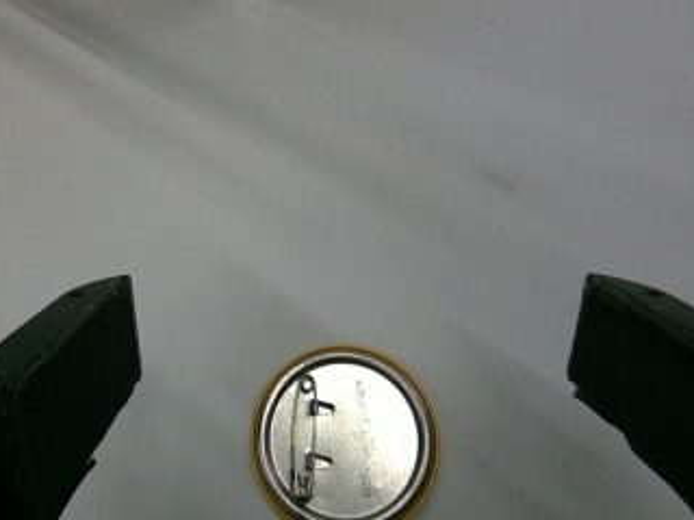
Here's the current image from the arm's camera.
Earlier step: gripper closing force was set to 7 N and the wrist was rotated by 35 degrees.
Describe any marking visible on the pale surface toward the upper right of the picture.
There is a faint, darker smudge on the pale surface.

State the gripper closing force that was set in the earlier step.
The gripper closing force was set to 7 N.

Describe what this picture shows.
A round metal pin badge lies face down on a pale grey-white surface between two dark gripper fingers.

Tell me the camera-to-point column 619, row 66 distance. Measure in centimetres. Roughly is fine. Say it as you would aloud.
Seventeen centimetres

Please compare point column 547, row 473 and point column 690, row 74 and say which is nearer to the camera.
Point column 547, row 473

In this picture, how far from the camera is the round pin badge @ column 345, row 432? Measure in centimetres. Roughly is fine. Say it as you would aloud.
Eleven centimetres

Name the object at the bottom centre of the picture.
It is a round pin badge lying with its back facing up.

